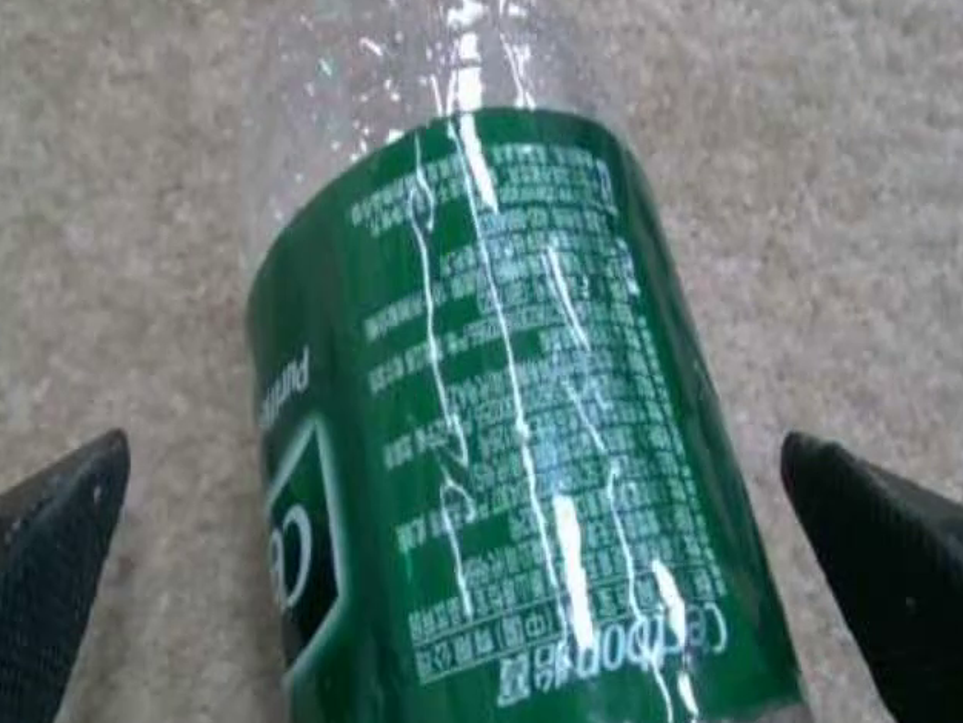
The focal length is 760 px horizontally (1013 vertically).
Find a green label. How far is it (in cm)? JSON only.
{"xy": [520, 573], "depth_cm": 9.2}
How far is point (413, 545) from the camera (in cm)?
9.6
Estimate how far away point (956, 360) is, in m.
0.161
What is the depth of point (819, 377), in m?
0.158
